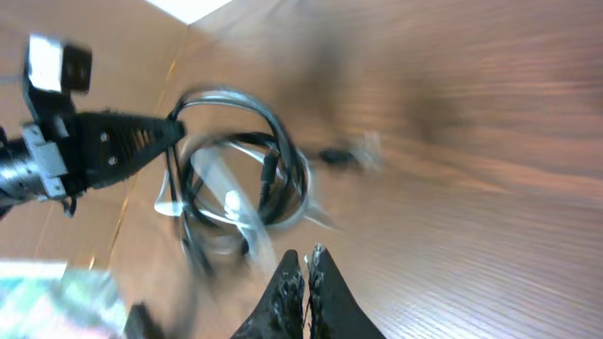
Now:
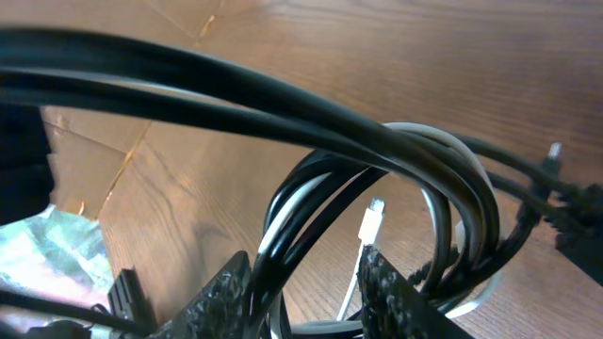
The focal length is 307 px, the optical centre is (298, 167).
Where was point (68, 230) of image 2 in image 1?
[83, 285]
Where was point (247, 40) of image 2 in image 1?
[203, 75]
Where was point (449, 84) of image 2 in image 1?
[351, 71]
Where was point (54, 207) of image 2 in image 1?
[66, 264]
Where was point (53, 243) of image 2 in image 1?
[72, 301]
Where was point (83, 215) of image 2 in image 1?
[94, 267]
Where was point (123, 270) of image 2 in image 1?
[134, 307]
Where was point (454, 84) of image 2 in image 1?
[354, 70]
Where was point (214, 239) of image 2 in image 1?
hidden
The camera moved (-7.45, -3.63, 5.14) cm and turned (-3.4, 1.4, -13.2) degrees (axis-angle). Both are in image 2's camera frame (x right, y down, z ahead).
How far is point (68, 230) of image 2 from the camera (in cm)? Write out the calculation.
In image 1: (83, 285)
Lens distortion: small
Corrected for the turn = (83, 285) rotated by (3.4, -1.4, 13.2) degrees = (56, 214)
Parallax in y = 214 - 230 = -16 px
Pixels from centre = 214 - 167 = 47 px
Depth = (focal length × move down - pixels from centre × move ahead) / parallax = (307 × (-3.63) - 47 × 5.14) / (-16) = (-1114.41 - 241.58) / (-16) = -1355.99 / (-16) = 84.7 cm
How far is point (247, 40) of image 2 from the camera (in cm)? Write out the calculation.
In image 1: (203, 75)
Lens distortion: small
Corrected for the turn = (203, 75) rotated by (3.4, -1.4, 13.2) degrees = (219, 33)
Parallax in x = 219 - 247 = -28 px
Pixels from centre = 219 - 298 = -79 px
Depth = (focal length × move right - pixels from centre × move ahead) / parallax = (307 × (-7.45) - (-79) × 5.14) / (-28) = (-2287.15 - (-406.06)) / (-28) = -1881.09 / (-28) = 67.2 cm
